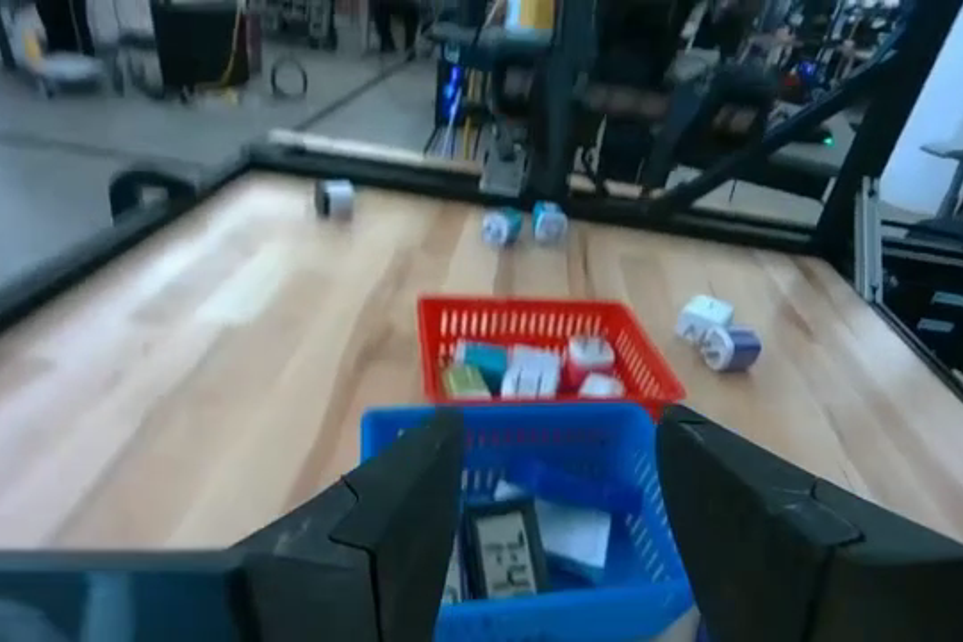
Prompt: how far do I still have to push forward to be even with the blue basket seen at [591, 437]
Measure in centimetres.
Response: 19 cm

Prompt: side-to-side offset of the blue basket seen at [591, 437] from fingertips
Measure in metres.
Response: right by 0.03 m

